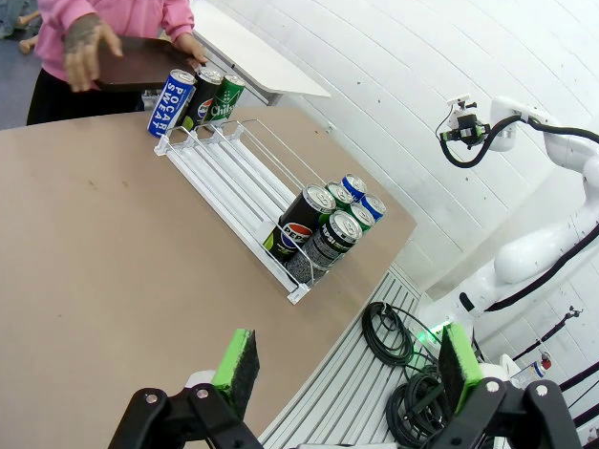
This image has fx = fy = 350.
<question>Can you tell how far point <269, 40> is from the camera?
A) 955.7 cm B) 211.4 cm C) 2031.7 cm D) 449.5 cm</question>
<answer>B)</answer>
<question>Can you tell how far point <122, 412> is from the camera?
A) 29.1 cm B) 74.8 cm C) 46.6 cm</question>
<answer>A)</answer>
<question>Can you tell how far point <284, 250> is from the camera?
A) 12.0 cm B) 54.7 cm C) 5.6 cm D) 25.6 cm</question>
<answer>B)</answer>
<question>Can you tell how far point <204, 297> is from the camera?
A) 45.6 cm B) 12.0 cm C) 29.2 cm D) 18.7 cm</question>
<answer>A)</answer>
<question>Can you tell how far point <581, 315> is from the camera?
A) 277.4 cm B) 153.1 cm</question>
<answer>B)</answer>
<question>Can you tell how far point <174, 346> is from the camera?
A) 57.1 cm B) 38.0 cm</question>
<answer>B)</answer>
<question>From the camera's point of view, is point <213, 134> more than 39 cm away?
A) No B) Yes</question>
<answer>B)</answer>
